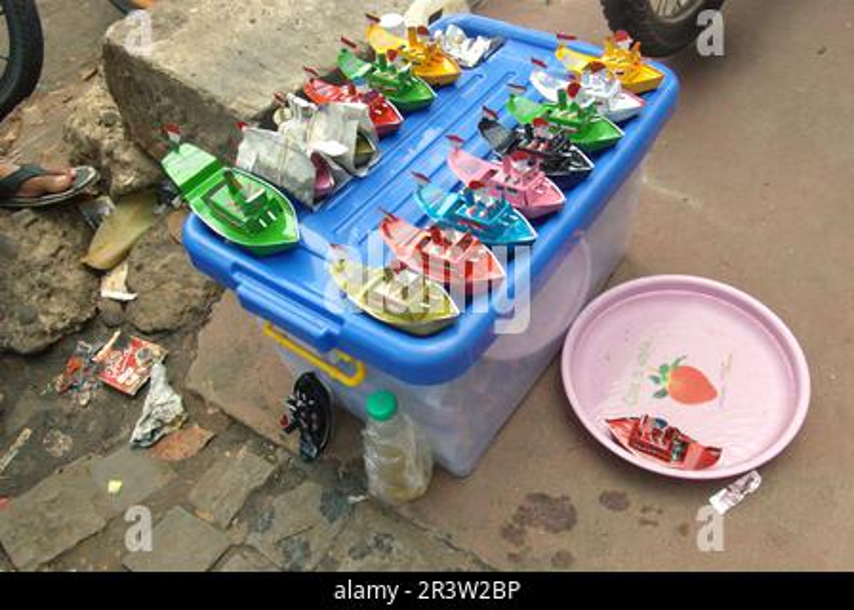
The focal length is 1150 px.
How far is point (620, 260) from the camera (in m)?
1.500
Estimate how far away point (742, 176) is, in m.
1.583
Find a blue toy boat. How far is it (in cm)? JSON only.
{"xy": [475, 214], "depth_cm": 115.0}
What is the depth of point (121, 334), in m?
1.514
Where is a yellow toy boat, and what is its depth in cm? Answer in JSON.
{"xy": [614, 61], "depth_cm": 128.3}
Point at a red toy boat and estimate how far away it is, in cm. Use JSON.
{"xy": [443, 254], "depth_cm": 111.2}
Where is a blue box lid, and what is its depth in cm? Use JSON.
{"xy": [393, 191], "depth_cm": 122.5}
